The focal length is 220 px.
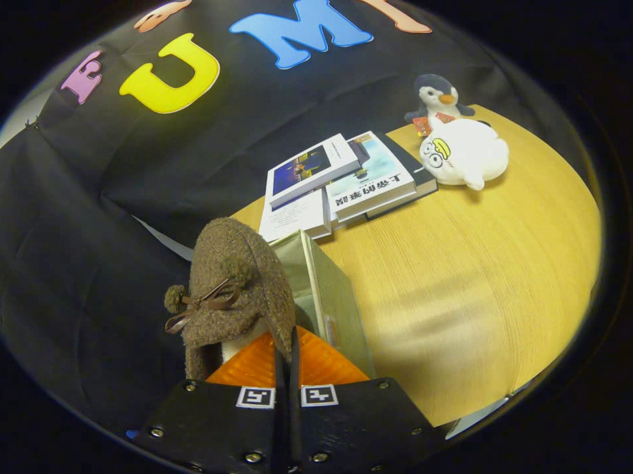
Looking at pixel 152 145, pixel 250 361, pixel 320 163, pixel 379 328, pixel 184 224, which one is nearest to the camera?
pixel 250 361

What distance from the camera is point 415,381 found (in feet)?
0.748

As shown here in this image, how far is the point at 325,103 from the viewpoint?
21.92 inches

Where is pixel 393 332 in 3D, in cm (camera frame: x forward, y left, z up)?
(29.6, -12.7, -17.0)

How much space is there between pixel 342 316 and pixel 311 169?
14.47 inches

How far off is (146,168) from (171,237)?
17.48 inches

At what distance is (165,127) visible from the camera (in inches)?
20.29

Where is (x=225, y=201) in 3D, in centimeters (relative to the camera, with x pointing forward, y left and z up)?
(81.1, 36.2, 17.1)

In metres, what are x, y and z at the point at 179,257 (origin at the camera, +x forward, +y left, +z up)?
(0.896, 0.659, -0.112)

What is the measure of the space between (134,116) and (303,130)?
627 millimetres

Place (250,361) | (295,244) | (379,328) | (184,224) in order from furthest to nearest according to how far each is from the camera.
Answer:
(184,224) → (379,328) → (295,244) → (250,361)

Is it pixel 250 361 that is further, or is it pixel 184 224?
pixel 184 224

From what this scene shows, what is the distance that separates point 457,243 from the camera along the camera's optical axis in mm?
316

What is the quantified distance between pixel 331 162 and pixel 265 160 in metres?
0.347

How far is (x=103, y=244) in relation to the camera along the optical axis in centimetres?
55.5

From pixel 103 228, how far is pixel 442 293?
1.136 metres

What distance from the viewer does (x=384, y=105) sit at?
56.1 cm

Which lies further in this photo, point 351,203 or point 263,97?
point 263,97

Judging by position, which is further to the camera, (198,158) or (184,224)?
(184,224)

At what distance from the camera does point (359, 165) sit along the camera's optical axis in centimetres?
42.9

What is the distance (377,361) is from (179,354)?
2.698 feet

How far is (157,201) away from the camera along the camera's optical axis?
2.424 feet

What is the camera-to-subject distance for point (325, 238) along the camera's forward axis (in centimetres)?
47.2
